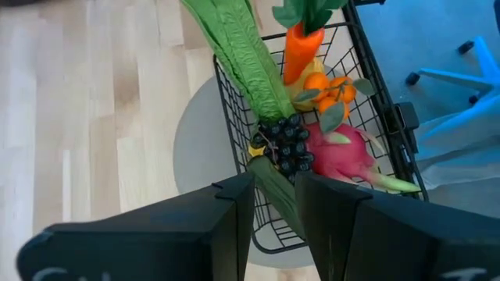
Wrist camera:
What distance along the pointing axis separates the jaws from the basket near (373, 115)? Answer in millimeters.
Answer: 366 mm
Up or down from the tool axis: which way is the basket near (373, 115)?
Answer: Down
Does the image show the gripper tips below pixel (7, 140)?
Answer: Yes
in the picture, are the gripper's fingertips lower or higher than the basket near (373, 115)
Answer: Lower
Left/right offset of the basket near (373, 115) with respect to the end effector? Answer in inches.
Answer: Right: 8.6 in
